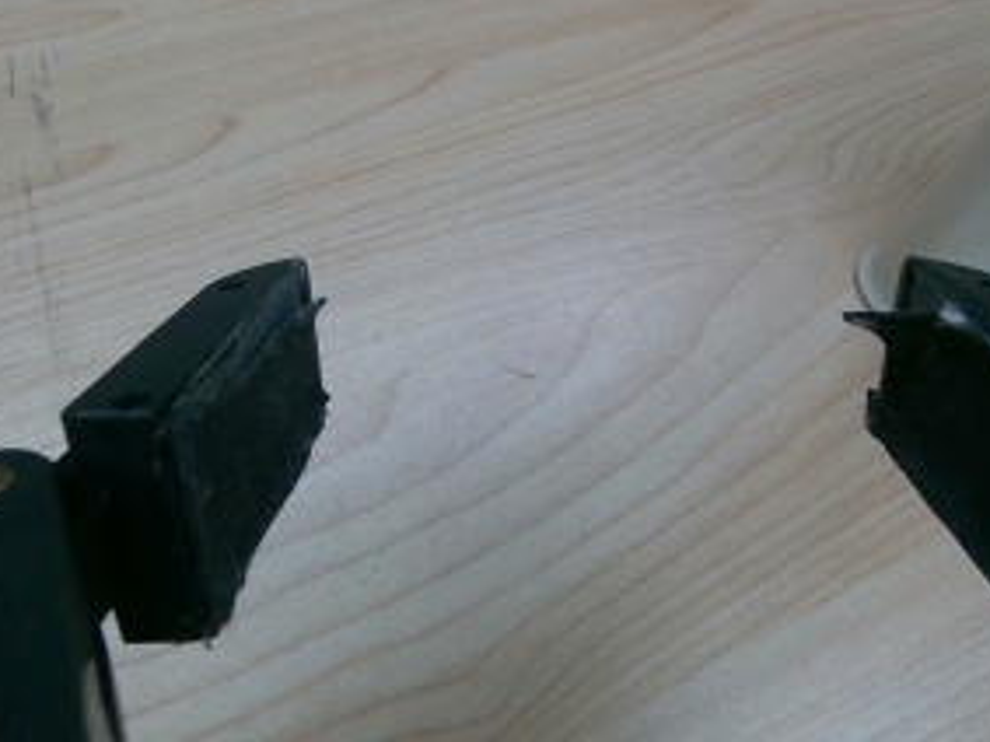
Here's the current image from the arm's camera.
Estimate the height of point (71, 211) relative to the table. Its height is 0.000 meters.
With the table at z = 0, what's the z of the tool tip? The tips are 0.074 meters up.
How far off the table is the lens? It's 0.163 meters up.
